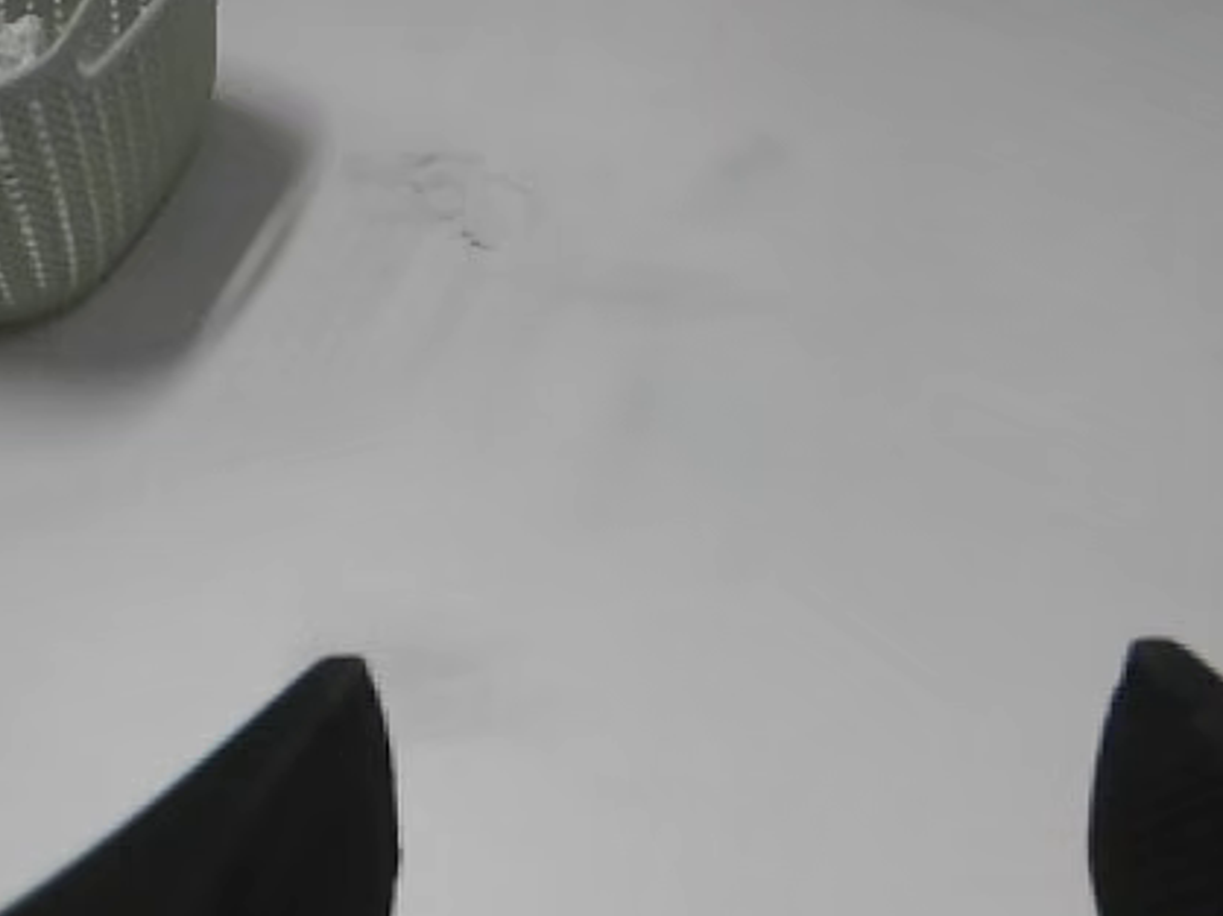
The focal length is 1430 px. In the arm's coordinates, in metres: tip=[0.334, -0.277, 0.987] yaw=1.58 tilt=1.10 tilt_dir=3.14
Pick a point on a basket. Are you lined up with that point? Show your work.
Basket: pixel (1, 109)
Spot straight below the gripper: below the image
Gap right in the image: about -0.171 m
Gap up in the image: about 0.228 m
Image right, in the arm's axes = (cos(yaw), sin(yaw)) = (cos(1.58), sin(1.58)) = (-0.009, 1.000)
Image up, in the arm's axes = (-sin(yaw), cos(yaw)) = (-1.000, -0.009)
Move = gap right * image right + gap up * image up = -0.171 * (-0.009, 1.000) + 0.228 * (-1.000, -0.009) = (-0.226, -0.173) m
Target = tip + move = (0.334, -0.277) + (-0.226, -0.173) = (0.108, -0.450) m
Length of the move = sqrt((-0.226)^2 + (-0.173)^2) = 0.285 m
Lined up (within 0.02 m)? 0.285 >= 0.02, so no
